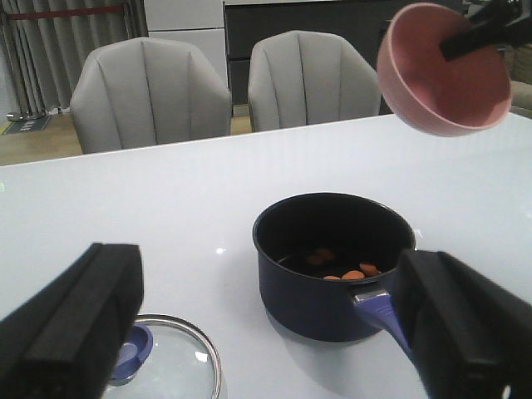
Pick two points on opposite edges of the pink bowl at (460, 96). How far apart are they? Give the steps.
Actual size: about 12.9 cm
Opposite edges: (390, 25), (491, 126)
Size in the image = sqrt((491 - 390)^2 + (126 - 25)^2) = 143 px
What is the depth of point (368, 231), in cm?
49.2
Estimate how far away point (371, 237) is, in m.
0.491
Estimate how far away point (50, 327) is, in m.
0.076
